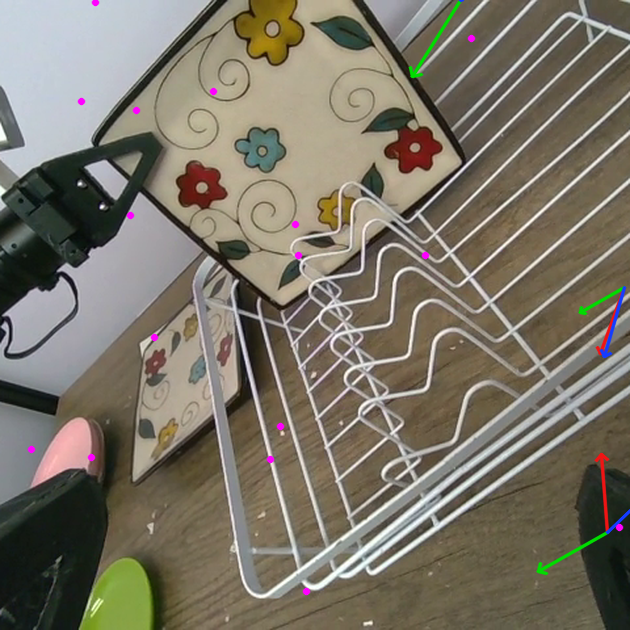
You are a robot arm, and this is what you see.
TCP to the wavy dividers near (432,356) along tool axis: 10.7in.
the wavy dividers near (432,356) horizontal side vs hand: Right.
